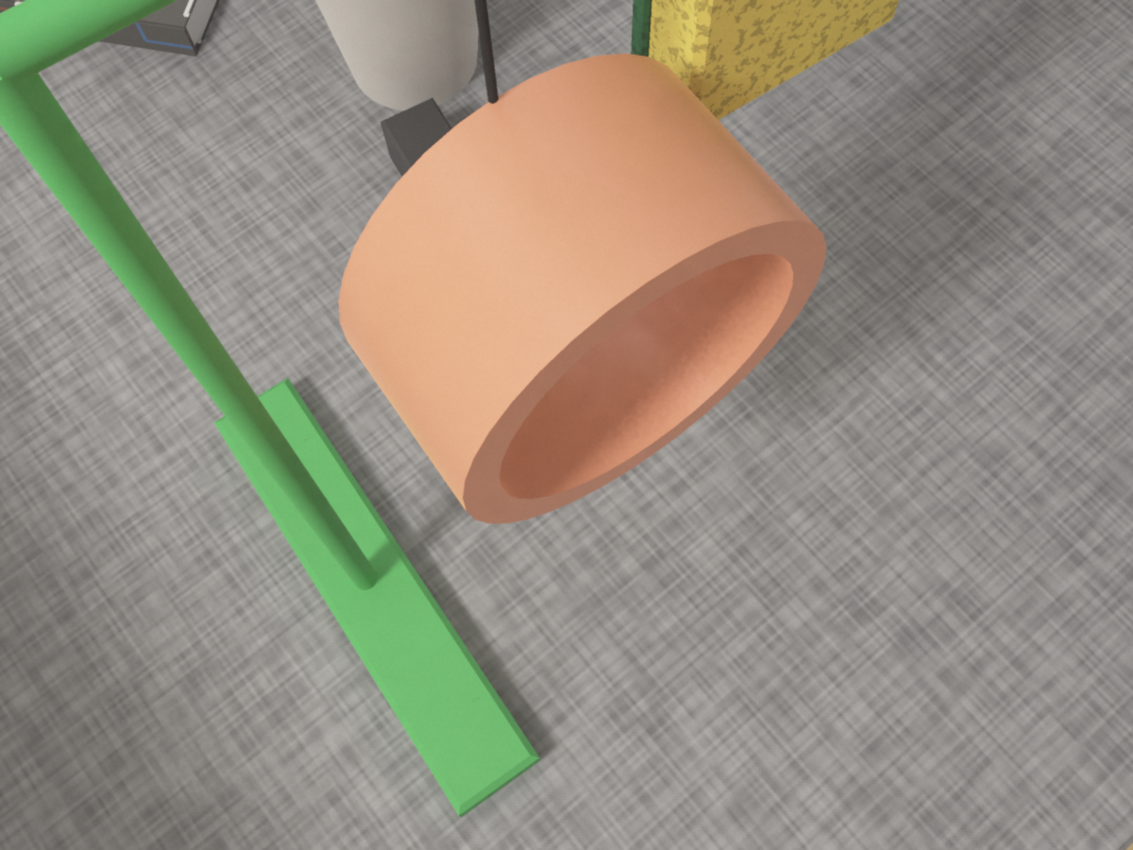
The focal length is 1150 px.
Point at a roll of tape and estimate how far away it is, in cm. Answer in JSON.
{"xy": [564, 268], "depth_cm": 20.2}
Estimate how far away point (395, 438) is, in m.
0.411
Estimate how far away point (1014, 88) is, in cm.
46.3
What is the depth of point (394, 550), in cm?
38.3
